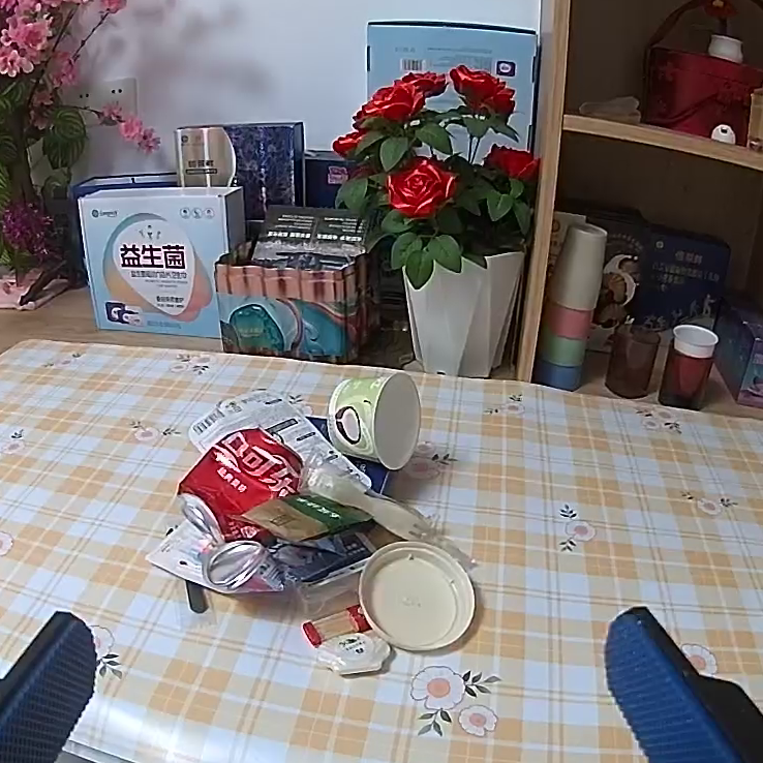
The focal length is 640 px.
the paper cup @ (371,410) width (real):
8.7 centimetres
